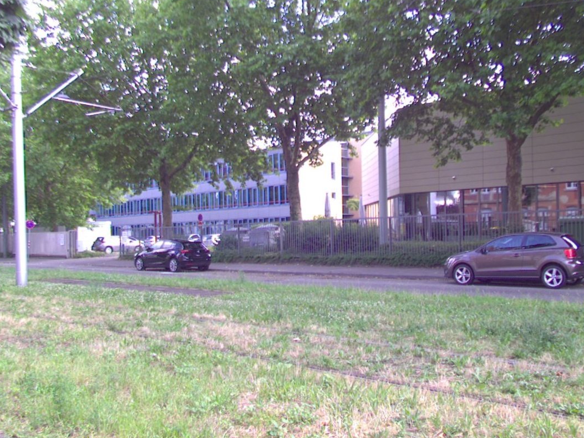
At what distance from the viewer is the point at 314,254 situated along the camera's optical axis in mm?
25545

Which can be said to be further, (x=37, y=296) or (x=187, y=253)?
(x=187, y=253)

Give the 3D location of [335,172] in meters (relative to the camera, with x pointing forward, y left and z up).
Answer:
(60.45, -4.84, 4.95)

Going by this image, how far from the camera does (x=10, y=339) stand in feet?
25.6

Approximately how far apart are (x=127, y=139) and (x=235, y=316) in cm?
2960

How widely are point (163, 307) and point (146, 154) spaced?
94.3 feet

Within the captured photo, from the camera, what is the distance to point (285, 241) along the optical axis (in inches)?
1085

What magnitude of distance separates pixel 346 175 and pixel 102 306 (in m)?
54.4

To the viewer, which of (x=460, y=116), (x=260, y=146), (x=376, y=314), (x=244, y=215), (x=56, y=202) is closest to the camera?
(x=376, y=314)

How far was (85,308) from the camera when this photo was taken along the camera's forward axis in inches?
446

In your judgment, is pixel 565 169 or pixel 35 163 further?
pixel 35 163

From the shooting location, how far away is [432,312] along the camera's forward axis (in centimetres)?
923

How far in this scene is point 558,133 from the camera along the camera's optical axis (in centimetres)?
2495

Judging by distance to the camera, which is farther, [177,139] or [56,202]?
[56,202]

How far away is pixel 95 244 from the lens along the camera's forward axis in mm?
44165

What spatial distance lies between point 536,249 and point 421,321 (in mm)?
7615

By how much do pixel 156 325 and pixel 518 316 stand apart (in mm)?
5697

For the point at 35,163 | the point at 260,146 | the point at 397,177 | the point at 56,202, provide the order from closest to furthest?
the point at 397,177 < the point at 260,146 < the point at 35,163 < the point at 56,202

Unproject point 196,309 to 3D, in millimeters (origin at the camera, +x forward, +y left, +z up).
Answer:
(10503, 1804, -1668)

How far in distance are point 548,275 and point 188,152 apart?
26.9 metres

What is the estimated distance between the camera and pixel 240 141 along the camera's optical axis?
27053 mm

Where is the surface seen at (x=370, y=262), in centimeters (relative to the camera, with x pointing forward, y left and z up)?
(2270, -324, -175)

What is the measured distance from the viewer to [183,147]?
30622 millimetres
